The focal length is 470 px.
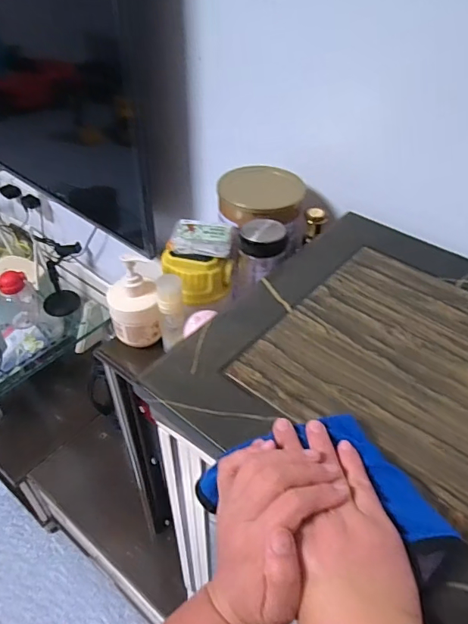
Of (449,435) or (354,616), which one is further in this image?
(449,435)

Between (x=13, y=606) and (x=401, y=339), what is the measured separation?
1395 mm

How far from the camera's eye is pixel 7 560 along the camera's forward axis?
141.6 cm

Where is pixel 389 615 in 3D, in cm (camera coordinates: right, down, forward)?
(10.1, 19.7, 30.3)

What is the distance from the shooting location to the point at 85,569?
1370 mm

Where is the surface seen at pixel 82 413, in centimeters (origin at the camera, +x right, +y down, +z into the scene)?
(-55.2, 36.9, 170.5)

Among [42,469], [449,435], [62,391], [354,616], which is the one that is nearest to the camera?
[354,616]

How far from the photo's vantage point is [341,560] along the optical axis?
0.322 metres

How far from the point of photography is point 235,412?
445mm

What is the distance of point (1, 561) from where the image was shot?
4.640 ft

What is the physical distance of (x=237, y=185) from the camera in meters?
0.676

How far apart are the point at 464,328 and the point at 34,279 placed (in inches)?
51.41

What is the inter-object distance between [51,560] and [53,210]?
1056 mm

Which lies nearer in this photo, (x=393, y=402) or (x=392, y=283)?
(x=393, y=402)

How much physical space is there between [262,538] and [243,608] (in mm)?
54

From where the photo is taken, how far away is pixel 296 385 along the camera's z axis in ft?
1.542

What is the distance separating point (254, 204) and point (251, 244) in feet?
0.310

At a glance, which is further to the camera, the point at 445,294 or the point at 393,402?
the point at 445,294

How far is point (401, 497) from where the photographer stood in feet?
1.188

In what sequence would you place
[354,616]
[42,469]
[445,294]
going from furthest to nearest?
[42,469]
[445,294]
[354,616]

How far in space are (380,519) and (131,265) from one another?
1.410ft

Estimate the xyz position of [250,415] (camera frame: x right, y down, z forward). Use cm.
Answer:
(1.5, 9.8, 44.4)

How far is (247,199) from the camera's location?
0.675m
